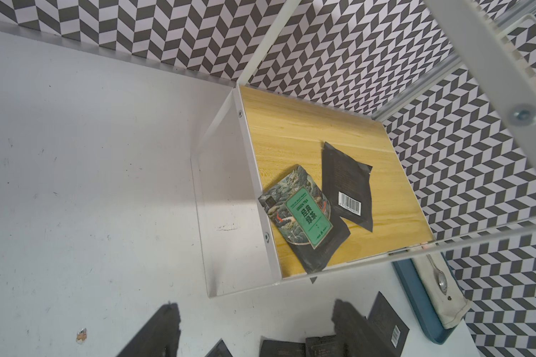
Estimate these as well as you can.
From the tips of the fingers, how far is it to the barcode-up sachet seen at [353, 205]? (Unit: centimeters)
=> 22.2
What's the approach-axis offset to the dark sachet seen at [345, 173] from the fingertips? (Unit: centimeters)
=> 19.4
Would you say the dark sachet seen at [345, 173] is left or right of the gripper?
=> right
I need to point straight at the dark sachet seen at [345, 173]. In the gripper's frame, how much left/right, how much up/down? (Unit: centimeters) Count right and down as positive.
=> [13.0, 5.2]
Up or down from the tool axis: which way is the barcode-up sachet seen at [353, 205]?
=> down
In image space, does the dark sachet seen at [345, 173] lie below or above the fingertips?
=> above
